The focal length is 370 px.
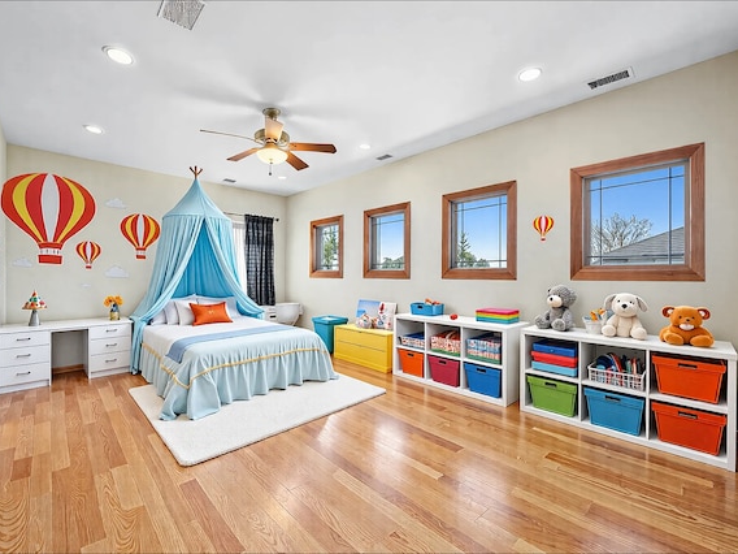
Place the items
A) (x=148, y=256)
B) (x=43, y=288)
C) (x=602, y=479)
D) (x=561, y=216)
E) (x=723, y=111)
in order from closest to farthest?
(x=602, y=479), (x=723, y=111), (x=561, y=216), (x=43, y=288), (x=148, y=256)

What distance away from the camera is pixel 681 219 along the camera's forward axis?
114 inches

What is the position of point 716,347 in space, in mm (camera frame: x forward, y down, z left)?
(2460, 461, -2254)

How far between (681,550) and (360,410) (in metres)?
2.18

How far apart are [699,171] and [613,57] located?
1030mm

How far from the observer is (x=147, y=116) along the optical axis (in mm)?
3463

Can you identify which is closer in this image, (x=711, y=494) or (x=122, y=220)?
(x=711, y=494)

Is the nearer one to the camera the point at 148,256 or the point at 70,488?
the point at 70,488

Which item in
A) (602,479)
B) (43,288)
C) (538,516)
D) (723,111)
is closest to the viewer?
(538,516)

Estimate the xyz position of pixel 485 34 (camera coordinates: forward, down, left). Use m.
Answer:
(2.38, -1.54, -0.74)

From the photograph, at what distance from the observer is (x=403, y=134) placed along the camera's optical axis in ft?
13.2

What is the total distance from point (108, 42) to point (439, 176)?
3259mm

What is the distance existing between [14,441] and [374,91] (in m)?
3.78

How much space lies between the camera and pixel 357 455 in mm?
2479

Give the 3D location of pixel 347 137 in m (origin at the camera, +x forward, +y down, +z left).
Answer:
(4.05, -1.53, 0.24)

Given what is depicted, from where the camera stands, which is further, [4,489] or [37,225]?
[37,225]

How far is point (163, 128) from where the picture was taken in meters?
3.72

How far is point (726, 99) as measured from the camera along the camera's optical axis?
2640mm

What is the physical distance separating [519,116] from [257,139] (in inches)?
97.9

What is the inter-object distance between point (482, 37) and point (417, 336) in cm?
295

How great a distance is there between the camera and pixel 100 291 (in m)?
4.75

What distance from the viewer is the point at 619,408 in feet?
9.03

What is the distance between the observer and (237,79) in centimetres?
286
